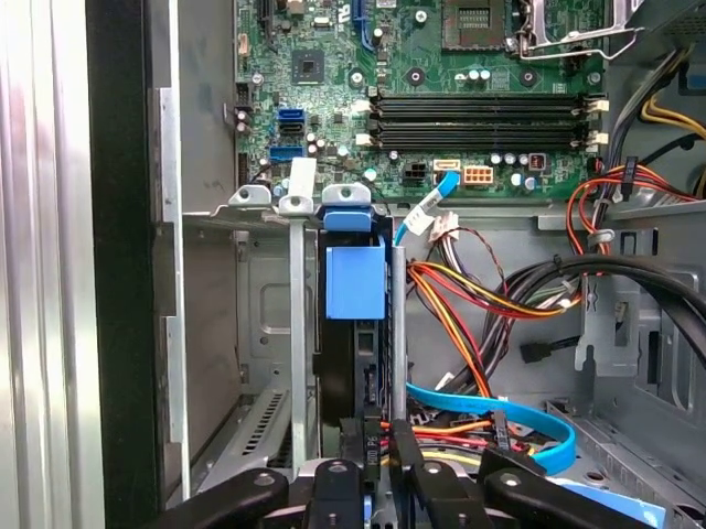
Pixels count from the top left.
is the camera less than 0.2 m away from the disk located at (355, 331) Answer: Yep.
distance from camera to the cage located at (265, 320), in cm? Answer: Approx. 31.6 cm.
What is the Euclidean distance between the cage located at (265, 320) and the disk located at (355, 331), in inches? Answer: Approx. 6.6 in.
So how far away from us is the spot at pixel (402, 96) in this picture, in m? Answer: Approx. 0.286 m.
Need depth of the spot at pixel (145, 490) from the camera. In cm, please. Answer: Approx. 14.6 cm.
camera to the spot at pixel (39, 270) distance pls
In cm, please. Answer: Approx. 14.8 cm.
